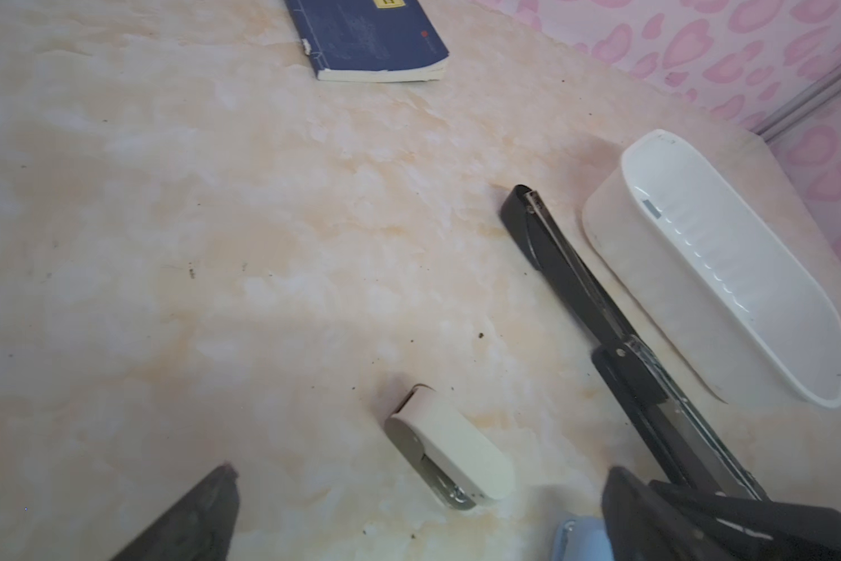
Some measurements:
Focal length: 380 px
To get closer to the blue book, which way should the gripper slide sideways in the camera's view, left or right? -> left
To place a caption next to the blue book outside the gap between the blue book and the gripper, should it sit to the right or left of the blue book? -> left
